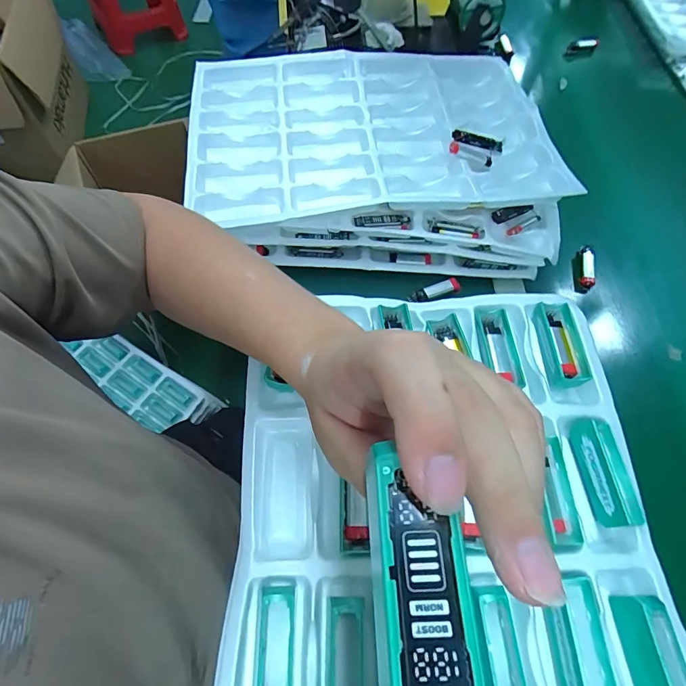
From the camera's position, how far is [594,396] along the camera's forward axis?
0.35 metres

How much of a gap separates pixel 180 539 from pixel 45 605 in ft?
0.37

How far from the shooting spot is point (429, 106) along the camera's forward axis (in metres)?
0.58

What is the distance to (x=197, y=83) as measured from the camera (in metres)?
0.57

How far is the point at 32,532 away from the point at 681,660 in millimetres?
393

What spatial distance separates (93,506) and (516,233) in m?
0.51

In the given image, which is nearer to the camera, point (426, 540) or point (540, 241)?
point (426, 540)

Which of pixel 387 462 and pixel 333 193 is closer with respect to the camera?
pixel 387 462

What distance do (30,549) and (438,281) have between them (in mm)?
473

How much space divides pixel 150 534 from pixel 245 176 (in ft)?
1.36

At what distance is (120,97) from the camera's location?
217.9 cm

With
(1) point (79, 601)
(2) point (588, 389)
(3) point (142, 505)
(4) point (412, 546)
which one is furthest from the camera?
(2) point (588, 389)

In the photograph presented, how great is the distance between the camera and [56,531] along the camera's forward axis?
0.666 feet

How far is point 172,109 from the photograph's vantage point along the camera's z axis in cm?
209.4

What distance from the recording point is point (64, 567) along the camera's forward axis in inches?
8.08

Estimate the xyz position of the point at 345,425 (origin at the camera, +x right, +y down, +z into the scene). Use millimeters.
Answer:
(1, 35, 170)

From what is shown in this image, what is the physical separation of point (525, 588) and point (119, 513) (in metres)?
0.24

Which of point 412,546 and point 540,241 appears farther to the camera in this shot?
point 540,241

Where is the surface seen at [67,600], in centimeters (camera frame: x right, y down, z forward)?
(-13.9, 13.0, 20.6)

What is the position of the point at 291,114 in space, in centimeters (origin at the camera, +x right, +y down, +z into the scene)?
(-6.9, -30.9, 55.2)

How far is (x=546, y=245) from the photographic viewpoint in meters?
0.52

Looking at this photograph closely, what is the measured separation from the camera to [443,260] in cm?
53.0

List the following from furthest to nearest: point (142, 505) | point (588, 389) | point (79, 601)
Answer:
point (588, 389) → point (142, 505) → point (79, 601)
